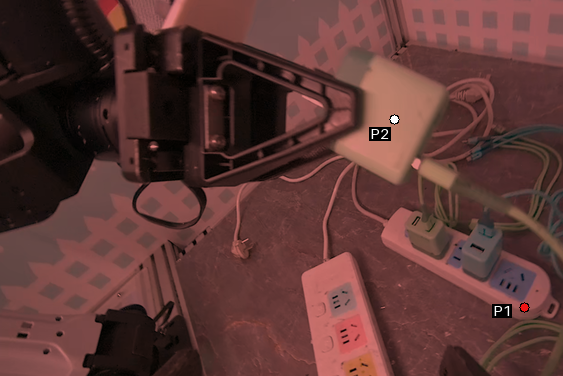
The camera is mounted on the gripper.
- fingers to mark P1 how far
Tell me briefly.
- Straight-line range from the fingertips to mark P1: 29.1 cm.
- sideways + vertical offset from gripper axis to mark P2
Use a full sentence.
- In the plane normal to the approach direction, the tool must move to align with mark P2 by 3.0 cm to the right and 5.8 cm up.
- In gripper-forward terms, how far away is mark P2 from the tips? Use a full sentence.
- Looking down the gripper's axis, the fingertips are behind mark P2 by 5.9 cm.
